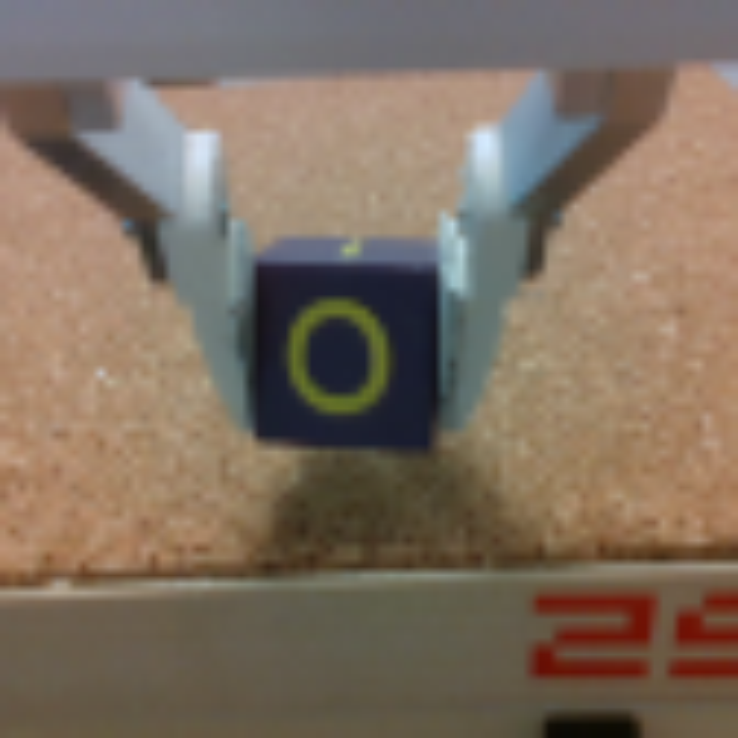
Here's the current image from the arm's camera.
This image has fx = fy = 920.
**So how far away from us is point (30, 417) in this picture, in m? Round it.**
0.24 metres.

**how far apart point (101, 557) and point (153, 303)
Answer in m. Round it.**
0.12 metres.

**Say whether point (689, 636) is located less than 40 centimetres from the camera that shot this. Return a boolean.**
True

